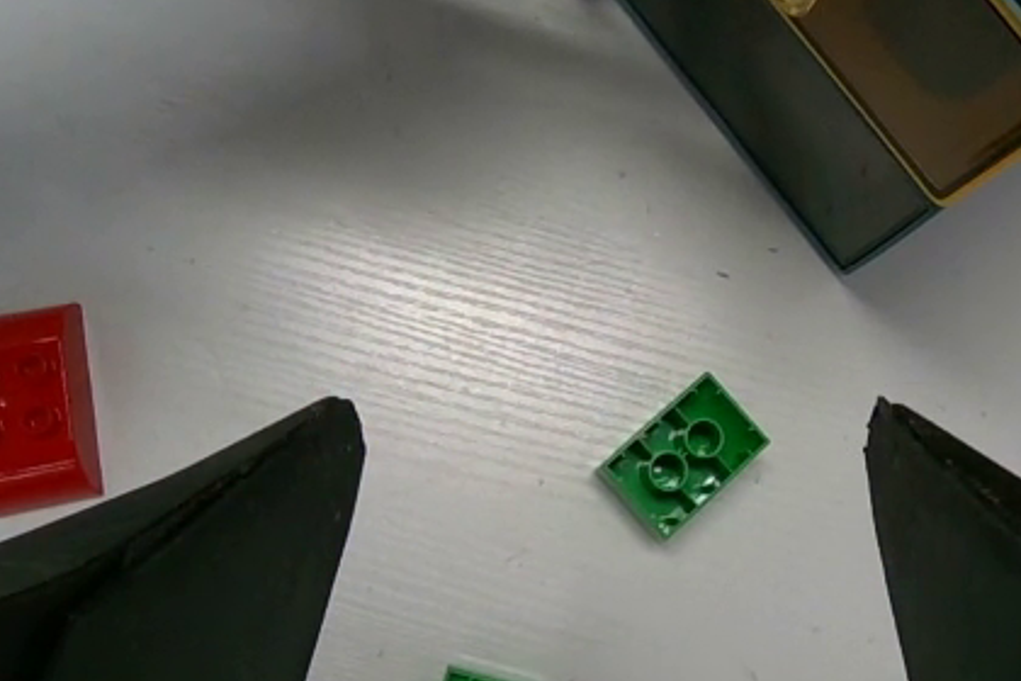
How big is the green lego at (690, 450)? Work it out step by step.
True span ≈ 4.9 cm
Edge pixels: (629, 508), (738, 407)
Apparent span = √((738 − 629)² + (508 − 407)²) = 149 px
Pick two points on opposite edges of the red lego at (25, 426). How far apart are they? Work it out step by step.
True span ≈ 5.9 cm
Edge pixels: (13, 315), (34, 506)
Apparent span = √((34 − 13)² + (506 − 315)²) = 192 px
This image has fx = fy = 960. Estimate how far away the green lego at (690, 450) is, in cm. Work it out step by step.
Depth = focal length × true span / apparent span = 960 × 4.9 / 149 = 31.6 cm
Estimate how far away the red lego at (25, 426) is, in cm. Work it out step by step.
Depth = focal length × true span / apparent span = 960 × 5.9 / 192 = 29.5 cm
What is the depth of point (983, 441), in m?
0.352
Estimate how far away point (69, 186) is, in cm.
31.7
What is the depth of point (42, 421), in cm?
28.4
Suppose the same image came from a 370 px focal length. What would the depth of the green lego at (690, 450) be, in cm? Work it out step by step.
Depth = focal length × true span / apparent span = 370 × 4.9 / 149 = 12.2 cm
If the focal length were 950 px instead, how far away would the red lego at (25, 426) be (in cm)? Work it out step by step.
Depth = focal length × true span / apparent span = 950 × 5.9 / 192 = 29.2 cm
